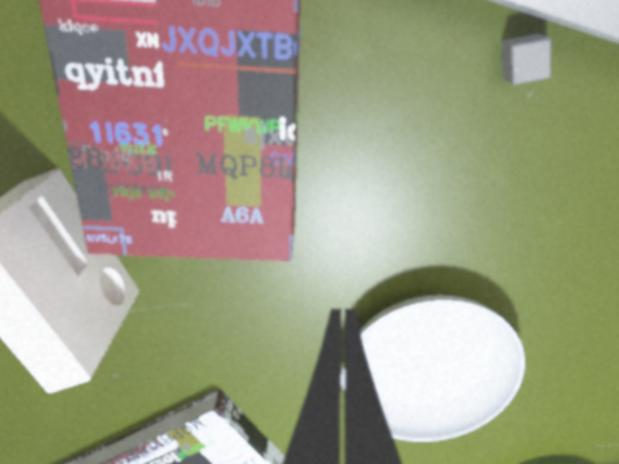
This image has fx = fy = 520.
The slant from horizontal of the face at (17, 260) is 90°.
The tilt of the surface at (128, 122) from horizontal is 0°.
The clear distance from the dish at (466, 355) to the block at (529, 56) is 12 centimetres.
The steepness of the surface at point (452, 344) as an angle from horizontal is 0°.
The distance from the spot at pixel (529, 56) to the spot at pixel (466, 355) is 20 centimetres.
